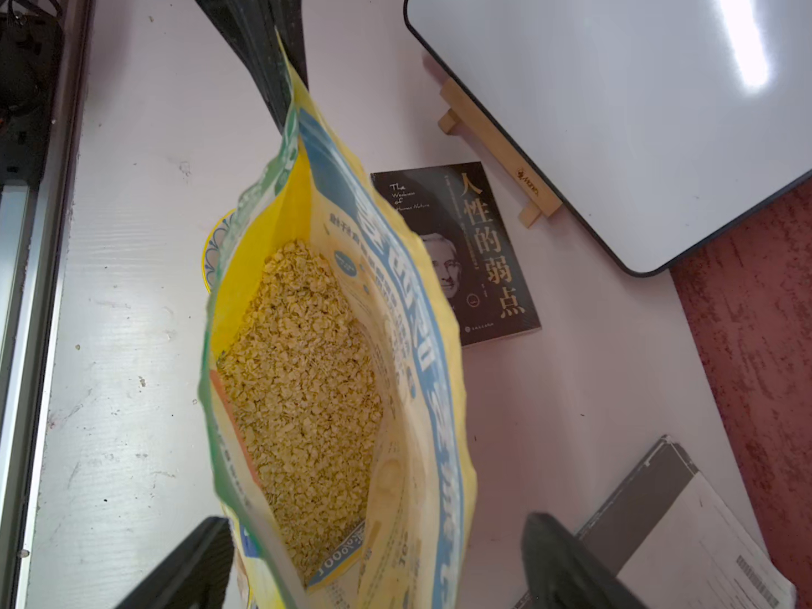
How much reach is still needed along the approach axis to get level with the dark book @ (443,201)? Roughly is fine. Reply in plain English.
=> 0.39m.
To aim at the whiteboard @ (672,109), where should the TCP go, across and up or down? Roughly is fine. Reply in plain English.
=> Needs 0.28m to the right and 0.10m up to point at the whiteboard @ (672,109).
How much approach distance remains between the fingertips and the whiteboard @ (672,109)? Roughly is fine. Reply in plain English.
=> 0.33m forward.
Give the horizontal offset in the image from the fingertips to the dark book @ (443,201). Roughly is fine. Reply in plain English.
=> Maybe 0.08m to the right.
